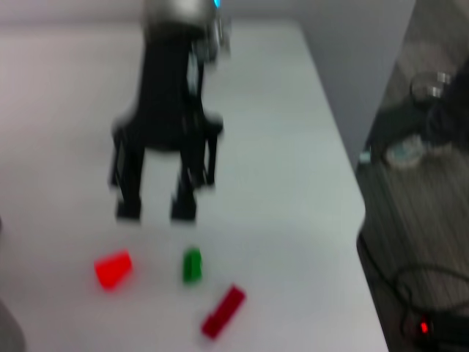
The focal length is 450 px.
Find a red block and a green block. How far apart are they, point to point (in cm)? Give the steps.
Red block: pixel (111, 269), depth ≈ 39.7 cm
Green block: pixel (193, 258), depth ≈ 40.1 cm
Gap in the image plane ≈ 7.2 cm
Depth gap = 40.1 - 39.7 = 0.4 cm
Straight-line distance = √(gap in the image plane² + depth gap²) = √(7.2² + 0.4²) = 7.2 cm
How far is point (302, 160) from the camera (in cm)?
50.5
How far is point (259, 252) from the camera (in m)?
0.424
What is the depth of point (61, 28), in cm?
67.4
